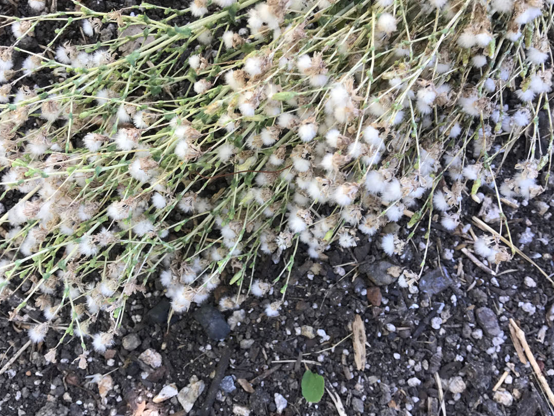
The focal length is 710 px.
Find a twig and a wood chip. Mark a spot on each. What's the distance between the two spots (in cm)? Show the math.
Twig: pixel (544, 382), depth ≈ 29.6 cm
Wood chip: pixel (359, 341), depth ≈ 29.8 cm
Difference in the image plane ≈ 7.9 cm
Depth difference = 29.8 - 29.6 = 0.2 cm
Straight-line distance = sqrt(difference in the image plane^2 + depth difference^2) = sqrt(7.9^2 + 0.2^2) = 7.9 cm
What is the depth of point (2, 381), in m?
0.292
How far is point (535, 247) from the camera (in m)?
0.308
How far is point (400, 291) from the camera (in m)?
0.303
